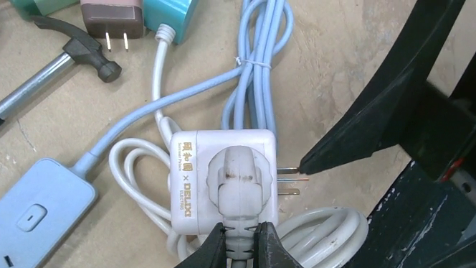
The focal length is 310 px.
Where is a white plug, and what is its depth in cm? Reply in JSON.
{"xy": [224, 170], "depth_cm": 14.2}
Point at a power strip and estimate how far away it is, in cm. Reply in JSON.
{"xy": [18, 233], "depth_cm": 19.8}
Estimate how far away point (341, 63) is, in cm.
32.6
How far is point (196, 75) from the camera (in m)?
0.271
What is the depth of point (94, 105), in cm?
24.2
